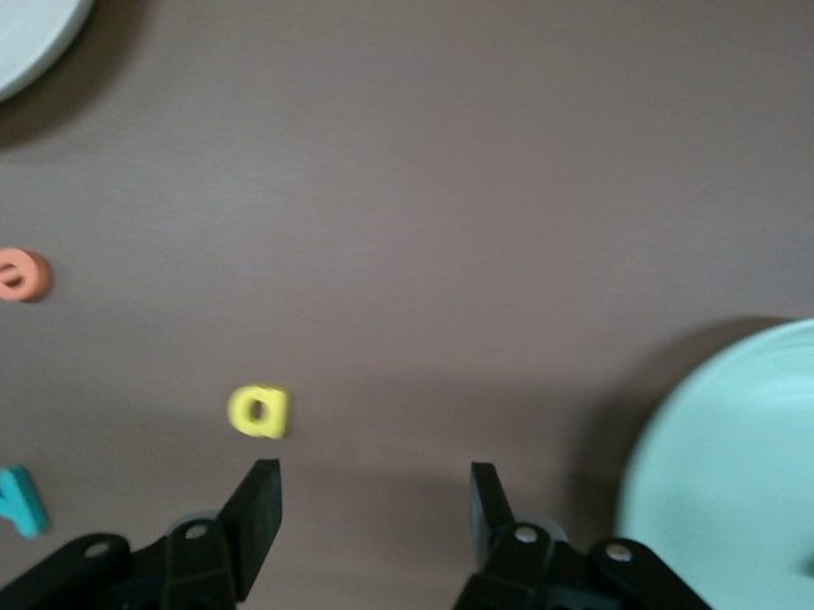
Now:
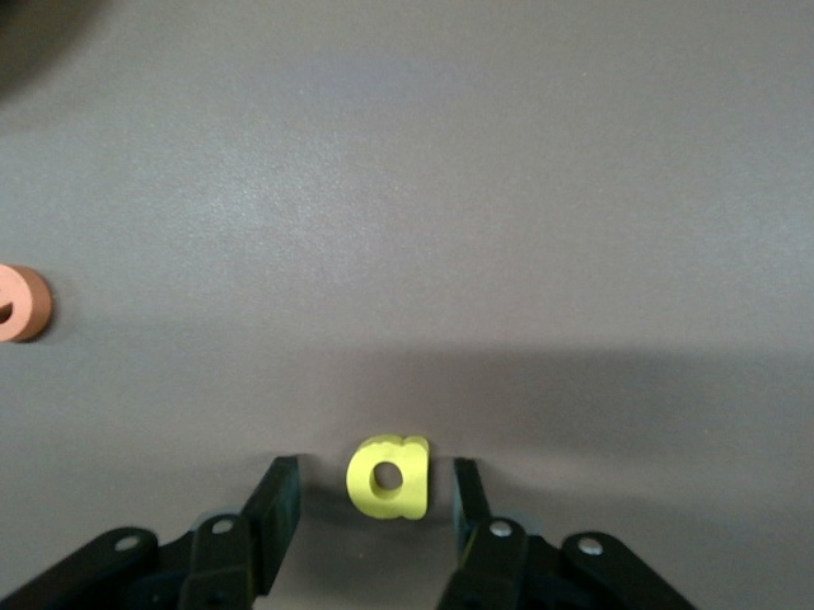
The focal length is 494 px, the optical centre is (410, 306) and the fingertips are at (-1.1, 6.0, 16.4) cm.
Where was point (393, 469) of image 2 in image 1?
[262, 406]
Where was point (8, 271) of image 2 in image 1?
[22, 254]
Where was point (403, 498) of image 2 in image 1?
[268, 425]
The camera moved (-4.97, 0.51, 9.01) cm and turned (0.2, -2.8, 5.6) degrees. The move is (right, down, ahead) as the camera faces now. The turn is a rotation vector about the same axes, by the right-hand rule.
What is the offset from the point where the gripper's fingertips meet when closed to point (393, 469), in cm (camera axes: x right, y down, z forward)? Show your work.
Match in image 1: (262, 406)
Lens distortion: small
Corrected for the turn = (262, 406) rotated by (-0.2, 2.8, -5.6) degrees = (298, 419)
Parallax in x = 298 − 393 = -95 px
Pixels from centre = 298 − 410 = -112 px
Depth = (focal length × move right − pixels from centre × move ahead) ÷ parallax = (494 × (-4.97) − (-112) × 9.01) ÷ (-95) = (-2455.18 − (-1009.12)) ÷ (-95) = -1446.06 ÷ (-95) = 15.2 cm
Right of the camera = (x − centre x) × depth ÷ focal length = (393 − 410) × 15.2 ÷ 494 = -0.5 cm
Down from the camera = (y − centre y) × depth ÷ focal length = (469 − 306) × 15.2 ÷ 494 = 5.0 cm
Offset = (right, down, depth) − fingertips = (-0.5, 5.0, 15.2) − (-1.1, 6.0, 16.4) = (0.6, -1.0, -1.2) cm
If I closed now, would that point be between the fingertips? maybe
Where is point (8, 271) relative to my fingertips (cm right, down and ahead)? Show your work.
Match in image 1: (22, 254)
Lens distortion: too large to triangulate
Estimated depth ≈ 15.5 cm
Right of the camera ≈ -12.8 cm
Down from the camera ≈ -1.1 cm
Offset = (right, down, depth) − fingertips = (-12.8, -1.1, 15.5) − (-1.1, 6.0, 16.4) = (-11.7, -7.1, -0.9) cm
If I closed now, would that point be between the fingertips? no
